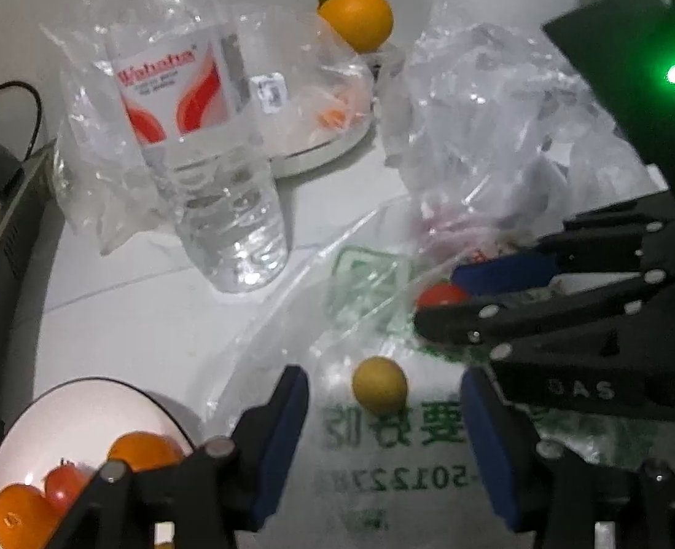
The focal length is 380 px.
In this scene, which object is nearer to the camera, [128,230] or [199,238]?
[199,238]

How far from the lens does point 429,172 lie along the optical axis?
0.195 m

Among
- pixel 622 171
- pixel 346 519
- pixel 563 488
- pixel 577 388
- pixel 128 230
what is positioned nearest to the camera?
pixel 563 488

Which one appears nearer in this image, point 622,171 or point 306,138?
point 622,171

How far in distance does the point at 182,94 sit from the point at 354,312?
13.7 cm

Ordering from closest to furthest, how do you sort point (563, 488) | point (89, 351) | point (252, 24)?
1. point (563, 488)
2. point (89, 351)
3. point (252, 24)

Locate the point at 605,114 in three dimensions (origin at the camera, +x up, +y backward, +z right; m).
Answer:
(0.101, -0.172, 0.161)

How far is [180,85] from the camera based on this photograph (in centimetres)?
14.3

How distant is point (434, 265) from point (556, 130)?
11.4 centimetres

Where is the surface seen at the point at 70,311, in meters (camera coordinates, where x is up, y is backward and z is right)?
(-0.028, -0.254, -0.224)

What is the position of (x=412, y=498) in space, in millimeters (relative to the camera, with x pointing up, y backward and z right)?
(-95, -137, 29)

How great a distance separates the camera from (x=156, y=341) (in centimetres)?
21.9

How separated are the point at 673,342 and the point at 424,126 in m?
0.163

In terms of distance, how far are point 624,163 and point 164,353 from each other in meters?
0.310

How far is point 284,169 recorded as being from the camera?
29.2 cm

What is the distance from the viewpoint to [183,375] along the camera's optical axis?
0.199 meters

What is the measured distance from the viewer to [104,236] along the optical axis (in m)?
0.295

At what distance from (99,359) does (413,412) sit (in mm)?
205

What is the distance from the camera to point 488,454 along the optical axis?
82 millimetres

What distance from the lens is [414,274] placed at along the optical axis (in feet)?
0.656

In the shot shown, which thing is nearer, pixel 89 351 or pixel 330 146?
pixel 89 351

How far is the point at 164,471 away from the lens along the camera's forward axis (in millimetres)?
76

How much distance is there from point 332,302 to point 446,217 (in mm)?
71
